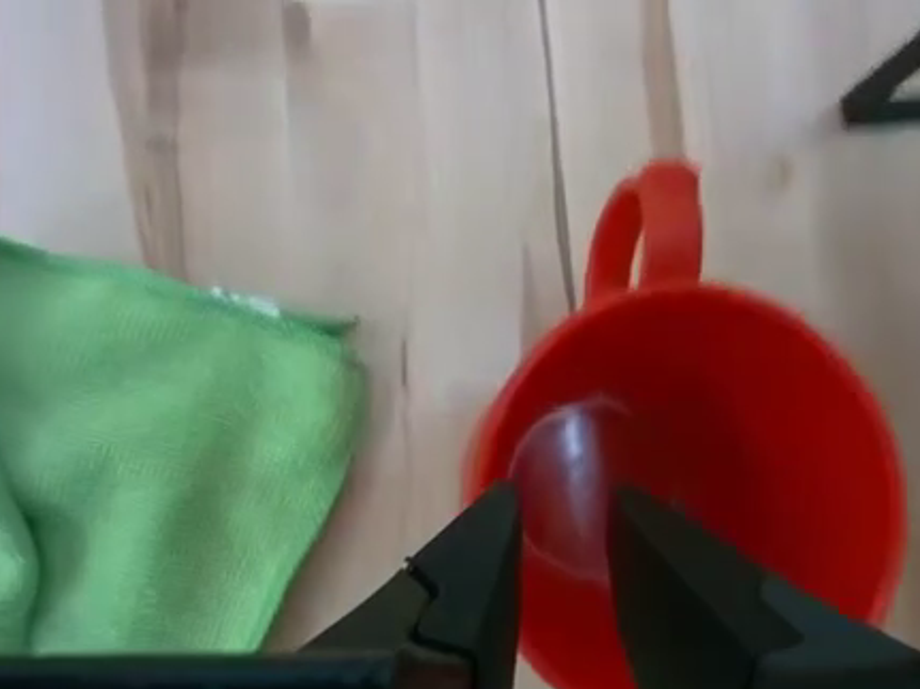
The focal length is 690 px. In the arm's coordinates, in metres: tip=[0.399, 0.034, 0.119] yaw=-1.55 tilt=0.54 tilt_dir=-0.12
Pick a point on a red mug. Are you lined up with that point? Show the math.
Red mug: pixel (765, 444)
Where the gripper would land: (509, 515)
Error right in the image ≈ 0.057 m
Error up in the image ≈ 0.017 m
Image right, in the arm's axes = (cos(yaw), sin(yaw)) = (cos(-1.55), sin(-1.55)) = (0.021, -1.000)
Image up, in the arm's axes = (-sin(yaw), cos(yaw)) = (1.000, 0.021)
Move = error right × image right + error up × image up = 0.057 × (0.021, -1.000) + 0.017 × (1.000, 0.021) = (0.018, -0.057) m
Target = tip + move = (0.399, 0.034) + (0.018, -0.057) = (0.417, -0.023) m
Distance to move = √(0.018² + (-0.057)²) = 0.060 m
Lined up (within 0.02 m)? 0.060 ≥ 0.02, so no
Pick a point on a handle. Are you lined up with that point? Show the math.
Handle: pixel (652, 212)
Where the gripper would land: (509, 515)
Error right in the image ≈ 0.024 m
Error up in the image ≈ 0.065 m
Image right, in the arm's axes = (cos(yaw), sin(yaw)) = (cos(-1.55), sin(-1.55)) = (0.021, -1.000)
Image up, in the arm's axes = (-sin(yaw), cos(yaw)) = (1.000, 0.021)
Move = error right × image right + error up × image up = 0.024 × (0.021, -1.000) + 0.065 × (1.000, 0.021) = (0.066, -0.023) m
Target = tip + move = (0.399, 0.034) + (0.066, -0.023) = (0.465, 0.011) m
Distance to move = √(0.066² + (-0.023)²) = 0.070 m
Lined up (within 0.02 m)? 0.070 ≥ 0.02, so no
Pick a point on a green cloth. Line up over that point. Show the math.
Green cloth: pixel (86, 425)
Where the gripper would land: (509, 515)
Error right in the image ≈ -0.119 m
Error up in the image ≈ 0.024 m
Image right, in the arm's axes = (cos(yaw), sin(yaw)) = (cos(-1.55), sin(-1.55)) = (0.021, -1.000)
Image up, in the arm's axes = (-sin(yaw), cos(yaw)) = (1.000, 0.021)
Move = error right × image right + error up × image up = -0.119 × (0.021, -1.000) + 0.024 × (1.000, 0.021) = (0.022, 0.120) m
Target = tip + move = (0.399, 0.034) + (0.022, 0.120) = (0.421, 0.154) m
Distance to move = √(0.022² + 0.120²) = 0.122 m
Lined up before the move (within 0.02 m)? 0.122 ≥ 0.02, so no
